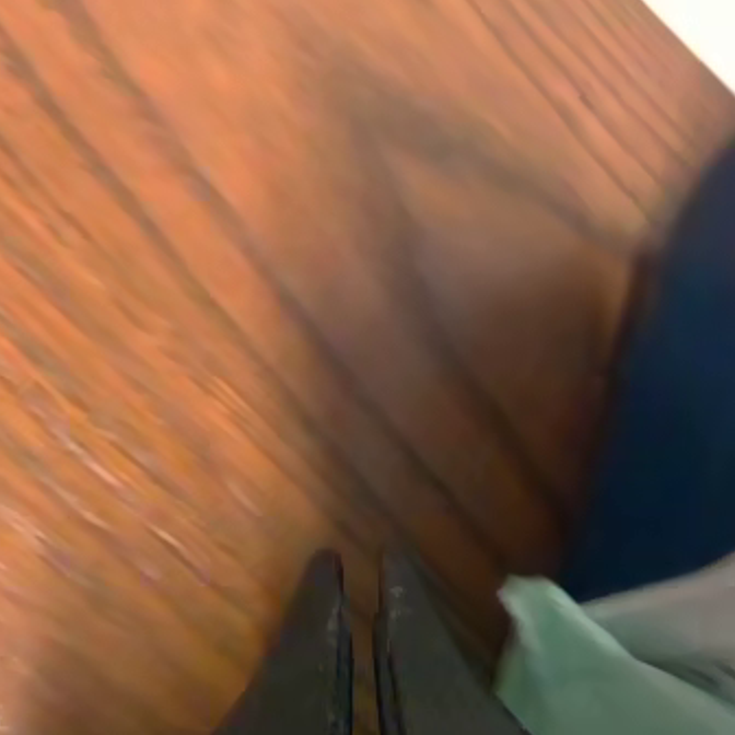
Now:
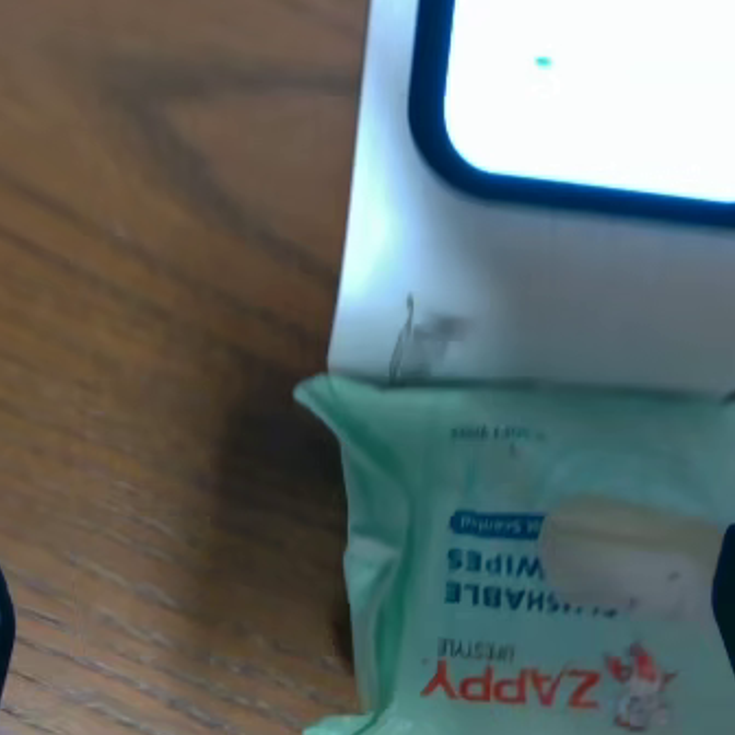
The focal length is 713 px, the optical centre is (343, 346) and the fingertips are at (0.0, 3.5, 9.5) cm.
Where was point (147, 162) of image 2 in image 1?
[353, 207]
